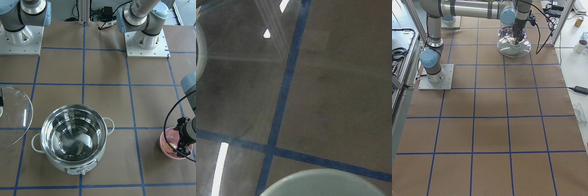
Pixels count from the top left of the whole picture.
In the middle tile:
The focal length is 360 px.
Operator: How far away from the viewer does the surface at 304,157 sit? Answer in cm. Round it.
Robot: 38 cm
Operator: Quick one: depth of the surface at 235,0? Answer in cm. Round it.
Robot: 20 cm
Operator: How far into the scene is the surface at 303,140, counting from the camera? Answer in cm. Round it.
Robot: 37 cm
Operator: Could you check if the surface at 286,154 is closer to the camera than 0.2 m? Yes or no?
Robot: No
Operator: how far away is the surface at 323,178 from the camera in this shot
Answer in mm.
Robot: 150 mm
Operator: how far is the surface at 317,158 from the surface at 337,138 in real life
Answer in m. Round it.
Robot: 0.03 m
